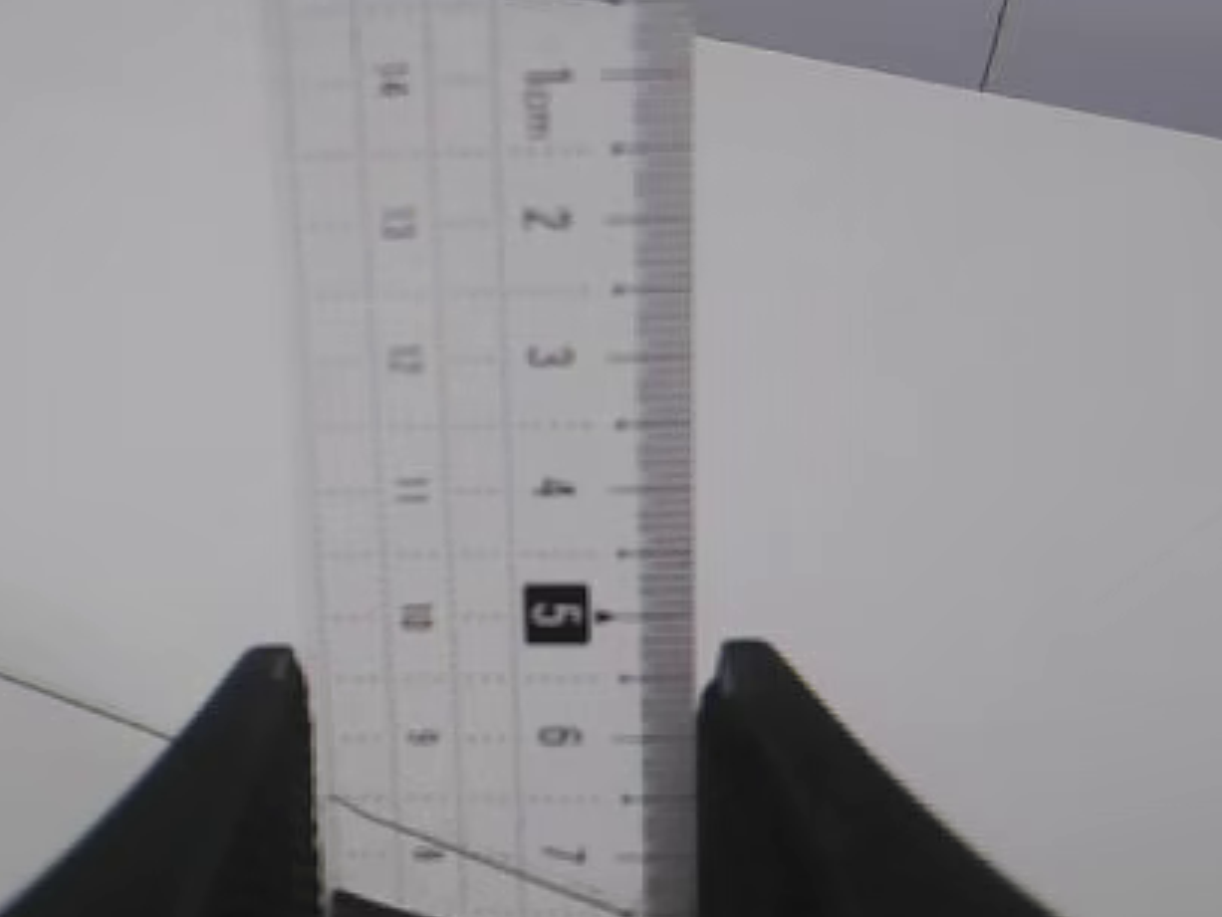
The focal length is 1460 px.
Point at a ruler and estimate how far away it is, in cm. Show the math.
Location: (476, 10)
Endpoints: (311, 504), (691, 502)
Size in the image = sqrt((691 - 311)^2 + (504 - 502)^2) = 380 px
Real size ≈ 2.9 cm
Distance from the camera = focal length * real size / size in the image = 1460 * 2.9 / 380 = 11.1 cm
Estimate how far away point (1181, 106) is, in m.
0.800
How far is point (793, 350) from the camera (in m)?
0.512
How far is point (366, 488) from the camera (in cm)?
11.0
